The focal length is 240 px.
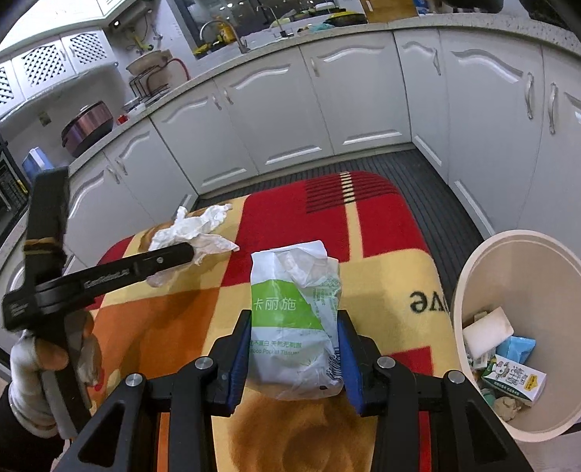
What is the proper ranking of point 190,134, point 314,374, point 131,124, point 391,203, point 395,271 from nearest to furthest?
point 314,374, point 395,271, point 391,203, point 131,124, point 190,134

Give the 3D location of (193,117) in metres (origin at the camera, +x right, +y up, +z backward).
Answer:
(-0.514, 0.647, -1.109)

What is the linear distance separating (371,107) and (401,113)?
169 mm

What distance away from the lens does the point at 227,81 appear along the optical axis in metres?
0.986

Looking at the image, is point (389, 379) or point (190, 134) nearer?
point (389, 379)

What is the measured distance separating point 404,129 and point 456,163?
1.644 ft

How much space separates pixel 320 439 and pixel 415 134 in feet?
4.343

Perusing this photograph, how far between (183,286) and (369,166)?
1.159 metres

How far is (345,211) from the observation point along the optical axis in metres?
0.240

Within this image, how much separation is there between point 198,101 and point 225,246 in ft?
3.839

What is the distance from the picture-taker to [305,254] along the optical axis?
0.119m

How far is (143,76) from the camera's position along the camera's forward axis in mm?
1232

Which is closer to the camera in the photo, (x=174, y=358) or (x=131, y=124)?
(x=174, y=358)

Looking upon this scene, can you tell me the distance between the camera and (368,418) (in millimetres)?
106

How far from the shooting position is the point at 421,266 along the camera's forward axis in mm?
168

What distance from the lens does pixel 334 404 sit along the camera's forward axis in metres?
0.119

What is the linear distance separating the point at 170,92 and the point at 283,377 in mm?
1365

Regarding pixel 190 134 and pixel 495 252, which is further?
pixel 190 134

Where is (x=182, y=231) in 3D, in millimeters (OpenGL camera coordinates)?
(-99, 6, -205)

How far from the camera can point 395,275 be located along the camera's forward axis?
0.171 metres

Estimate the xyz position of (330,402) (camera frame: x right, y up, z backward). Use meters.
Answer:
(0.025, -0.101, -0.121)

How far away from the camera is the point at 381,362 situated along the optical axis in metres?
0.070

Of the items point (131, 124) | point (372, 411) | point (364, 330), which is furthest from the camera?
point (131, 124)
